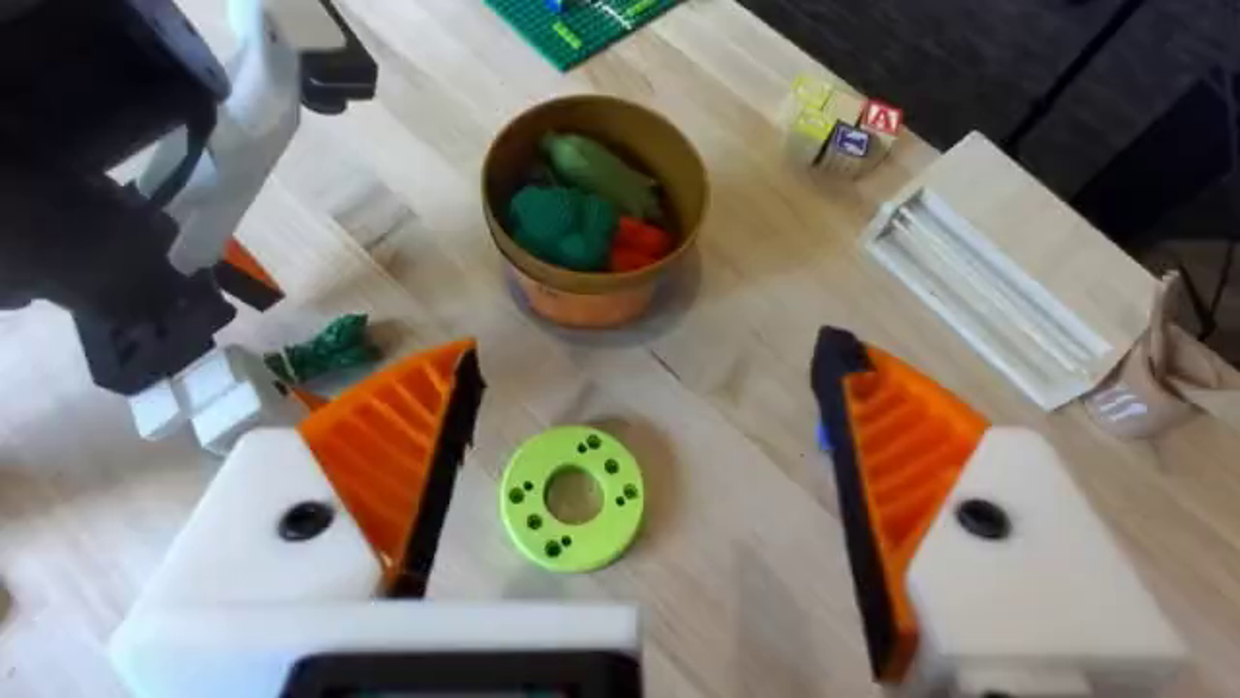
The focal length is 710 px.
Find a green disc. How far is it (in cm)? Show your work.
Pixel: (572, 497)
Edge pixels: (500, 499), (644, 499)
Span in the image = 644 - 500 = 144 px
True span: about 8.9 cm
Distance from the camera = focal length * true span / span in the image = 710 * 8.9 / 144 = 43.9 cm
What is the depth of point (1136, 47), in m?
2.15
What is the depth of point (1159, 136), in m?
1.47
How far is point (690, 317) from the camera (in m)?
0.54
